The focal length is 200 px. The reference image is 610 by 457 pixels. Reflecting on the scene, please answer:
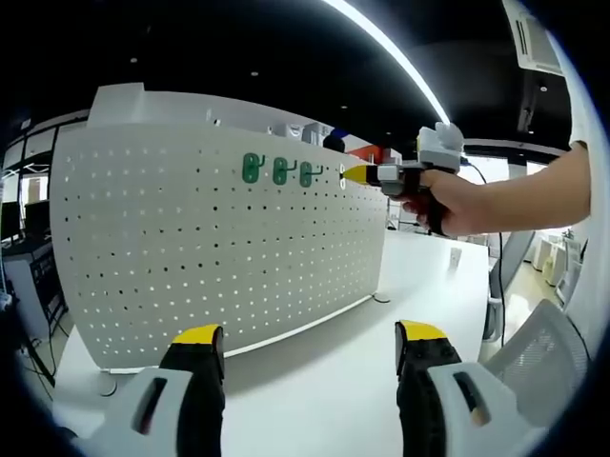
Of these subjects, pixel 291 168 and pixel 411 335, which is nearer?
pixel 411 335

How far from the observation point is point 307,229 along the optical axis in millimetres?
364

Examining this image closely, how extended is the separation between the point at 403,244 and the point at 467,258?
49.2cm

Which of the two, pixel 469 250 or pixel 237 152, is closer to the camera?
pixel 237 152

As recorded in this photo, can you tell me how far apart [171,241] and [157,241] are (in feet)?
0.06

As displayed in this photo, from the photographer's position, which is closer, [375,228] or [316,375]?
[316,375]

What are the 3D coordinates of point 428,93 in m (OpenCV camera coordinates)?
(1.621, -1.869, 1.853)

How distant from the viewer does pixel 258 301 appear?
1.055 ft

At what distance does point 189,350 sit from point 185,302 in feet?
0.70

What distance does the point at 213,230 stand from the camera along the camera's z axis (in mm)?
258

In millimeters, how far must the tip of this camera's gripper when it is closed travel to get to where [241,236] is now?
193

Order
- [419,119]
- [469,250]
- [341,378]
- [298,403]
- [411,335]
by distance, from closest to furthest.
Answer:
[411,335], [298,403], [341,378], [469,250], [419,119]

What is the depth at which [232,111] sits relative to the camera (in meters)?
2.33

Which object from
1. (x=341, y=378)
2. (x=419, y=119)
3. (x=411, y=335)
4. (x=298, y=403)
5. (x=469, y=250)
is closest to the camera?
(x=411, y=335)

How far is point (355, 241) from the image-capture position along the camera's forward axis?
465mm

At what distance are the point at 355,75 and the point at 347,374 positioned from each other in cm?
307.3

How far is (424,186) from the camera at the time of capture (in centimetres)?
23.4

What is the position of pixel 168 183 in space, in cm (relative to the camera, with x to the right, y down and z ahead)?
(-17.7, -6.3, 20.6)

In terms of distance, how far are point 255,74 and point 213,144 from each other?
2.62m

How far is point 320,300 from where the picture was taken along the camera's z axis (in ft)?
1.38

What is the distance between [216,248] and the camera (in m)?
0.26

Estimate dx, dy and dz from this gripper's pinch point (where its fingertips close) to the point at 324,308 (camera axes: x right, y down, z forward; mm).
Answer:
(41, 122, 310)

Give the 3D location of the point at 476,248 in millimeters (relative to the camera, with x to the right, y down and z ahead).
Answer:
(1417, 126, 1254)

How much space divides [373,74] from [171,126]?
116.64 inches

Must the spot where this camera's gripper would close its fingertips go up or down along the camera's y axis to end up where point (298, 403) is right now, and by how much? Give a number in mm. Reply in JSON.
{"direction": "down", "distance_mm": 192}

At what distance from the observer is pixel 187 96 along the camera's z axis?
6.175ft

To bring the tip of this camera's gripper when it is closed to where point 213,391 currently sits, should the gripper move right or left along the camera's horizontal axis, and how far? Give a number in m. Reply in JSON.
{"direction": "left", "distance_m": 0.036}
